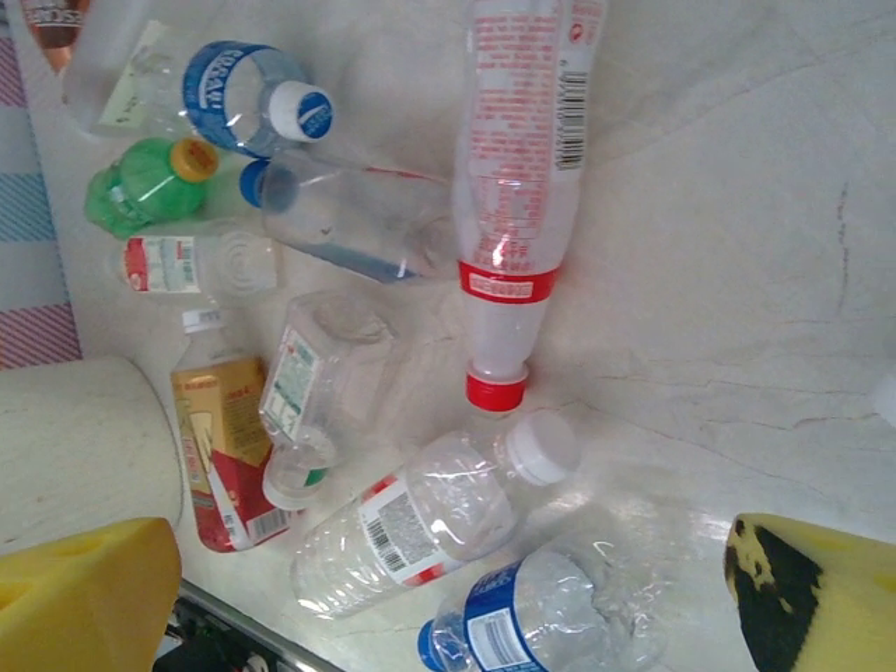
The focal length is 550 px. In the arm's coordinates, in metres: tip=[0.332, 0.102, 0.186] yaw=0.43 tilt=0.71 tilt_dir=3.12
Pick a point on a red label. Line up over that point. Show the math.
Red label: at (499, 287)
Going straight down, the gripper lands at: (703, 361)
Gap right in the image ≈ -0.073 m
Gap up in the image ≈ 0.031 m
Image right, in the arm's axes = (cos(yaw), sin(yaw)) = (cos(0.43), sin(0.43)) = (0.909, 0.417)
Image up, in the arm's axes = (-sin(yaw), cos(yaw)) = (-0.417, 0.909)
Move = gap right × image right + gap up × image up = -0.073 × (0.909, 0.417) + 0.031 × (-0.417, 0.909) = (-0.079, -0.002) m
New position = tip + move = (0.332, 0.102) + (-0.079, -0.002) = (0.253, 0.100) m
Length of the move = √((-0.079)² + (-0.002)²) = 0.079 m
Lined up already (within 0.02 m)? 0.079 ≥ 0.02, so no
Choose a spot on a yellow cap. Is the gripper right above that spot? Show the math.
Yellow cap: at (193, 157)
Going straight down, the gripper lands at: (703, 361)
Gap right in the image ≈ -0.330 m
Gap up in the image ≈ 0.113 m
Image right, in the arm's axes = (cos(yaw), sin(yaw)) = (cos(0.43), sin(0.43)) = (0.909, 0.417)
Image up, in the arm's axes = (-sin(yaw), cos(yaw)) = (-0.417, 0.909)
Move = gap right × image right + gap up × image up = -0.330 × (0.909, 0.417) + 0.113 × (-0.417, 0.909) = (-0.347, -0.035) m
New position = tip + move = (0.332, 0.102) + (-0.347, -0.035) = (-0.015, 0.067) m
Length of the move = √((-0.347)² + (-0.035)²) = 0.349 m
Lined up (within 0.02 m)? 0.349 ≥ 0.02, so no
